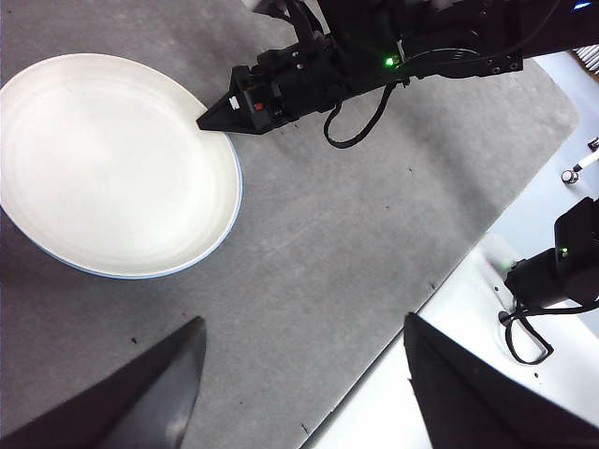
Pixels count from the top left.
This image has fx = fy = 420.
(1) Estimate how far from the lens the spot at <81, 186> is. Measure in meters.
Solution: 0.331 m
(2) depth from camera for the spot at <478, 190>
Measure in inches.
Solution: 23.9 in
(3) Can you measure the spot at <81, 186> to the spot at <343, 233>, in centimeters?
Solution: 26.1 cm
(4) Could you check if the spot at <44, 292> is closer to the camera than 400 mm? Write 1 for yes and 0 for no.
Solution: 1
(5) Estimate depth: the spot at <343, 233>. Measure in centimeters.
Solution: 47.3 cm
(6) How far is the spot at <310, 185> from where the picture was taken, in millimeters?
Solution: 482 mm
